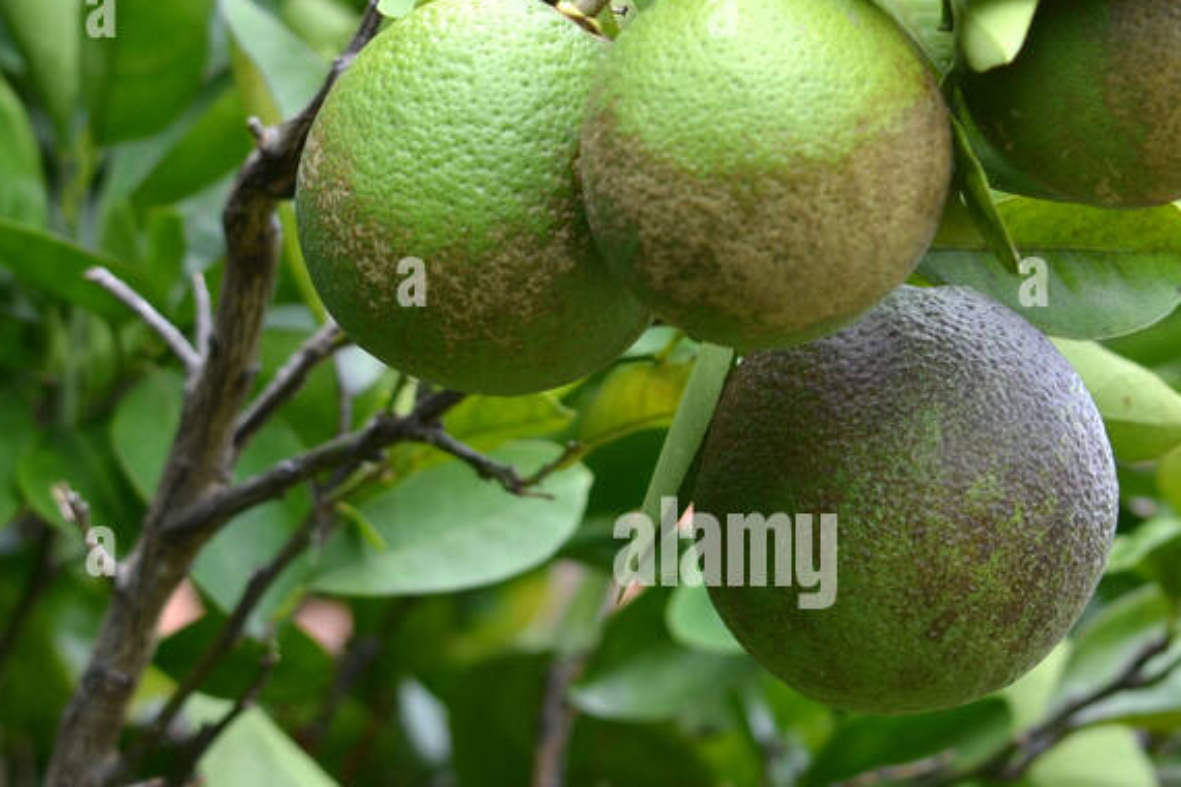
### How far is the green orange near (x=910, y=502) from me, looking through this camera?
around 644 mm

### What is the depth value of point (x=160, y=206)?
around 859 mm

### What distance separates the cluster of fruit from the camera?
around 601 mm

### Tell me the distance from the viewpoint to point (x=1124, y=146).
around 616 mm

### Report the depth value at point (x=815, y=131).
around 598 mm

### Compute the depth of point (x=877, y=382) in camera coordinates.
around 649 mm

